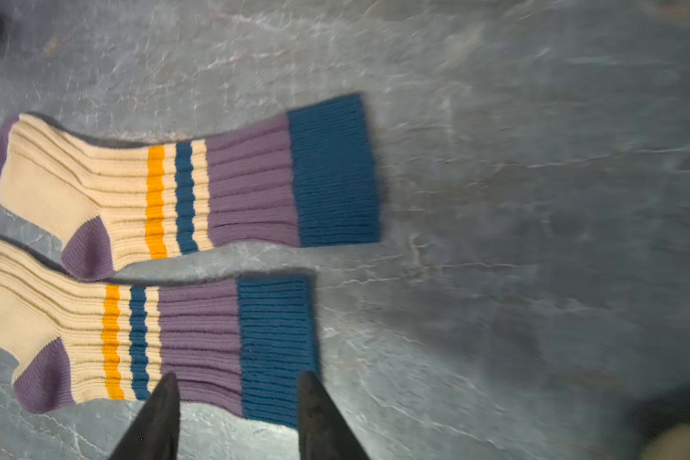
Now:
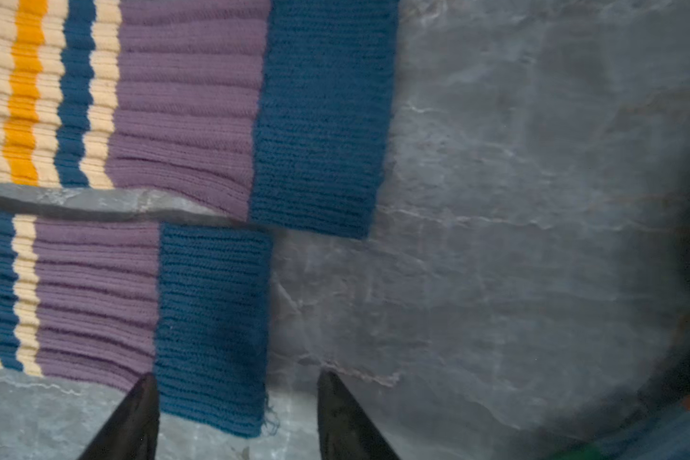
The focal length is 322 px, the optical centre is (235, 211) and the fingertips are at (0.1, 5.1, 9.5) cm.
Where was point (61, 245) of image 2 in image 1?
[175, 303]
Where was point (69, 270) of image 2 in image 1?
[181, 319]
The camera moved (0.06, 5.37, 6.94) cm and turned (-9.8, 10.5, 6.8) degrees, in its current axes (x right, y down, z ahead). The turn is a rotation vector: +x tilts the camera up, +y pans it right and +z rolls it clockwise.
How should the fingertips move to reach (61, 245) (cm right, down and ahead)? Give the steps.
In image 1: (175, 303)
Lens distortion: small, but non-square pixels can throw off triangulation
Depth ≈ 13.1 cm
Right of the camera = (x - centre x) · depth / focal length = (61 - 235) · 13.1 / 322 = -7.1 cm
Down from the camera = (y - centre y) · depth / focal length = (245 - 211) · 13.1 / 322 = 1.4 cm
From the fingertips = (right, down, depth) - fingertips = (-7.1, 1.4, 13.1) - (0.1, 5.1, 9.5) = (-7.2, -3.7, 3.6) cm
Between the fingers? no
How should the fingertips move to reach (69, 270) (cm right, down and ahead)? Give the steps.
In image 1: (181, 319)
Lens distortion: small, but non-square pixels can throw off triangulation
Depth ≈ 13.2 cm
Right of the camera = (x - centre x) · depth / focal length = (69 - 235) · 13.2 / 322 = -6.8 cm
Down from the camera = (y - centre y) · depth / focal length = (270 - 211) · 13.2 / 322 = 2.4 cm
From the fingertips = (right, down, depth) - fingertips = (-6.8, 2.4, 13.2) - (0.1, 5.1, 9.5) = (-6.9, -2.7, 3.7) cm
Between the fingers? no
